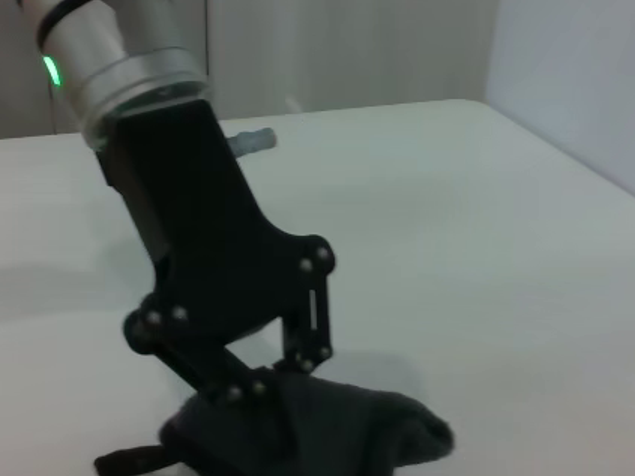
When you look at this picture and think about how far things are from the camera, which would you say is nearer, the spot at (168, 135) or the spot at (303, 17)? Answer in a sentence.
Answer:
I'd say the spot at (168, 135).
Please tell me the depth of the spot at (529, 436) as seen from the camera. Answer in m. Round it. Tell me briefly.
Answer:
Roughly 0.44 meters from the viewpoint.
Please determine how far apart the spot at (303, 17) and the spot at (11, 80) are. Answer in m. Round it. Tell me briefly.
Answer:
About 0.61 meters, straight-line.
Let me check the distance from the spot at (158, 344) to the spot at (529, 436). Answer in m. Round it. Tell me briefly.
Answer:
0.21 meters or so.
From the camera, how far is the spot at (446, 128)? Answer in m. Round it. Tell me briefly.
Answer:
Somewhere near 0.79 meters.
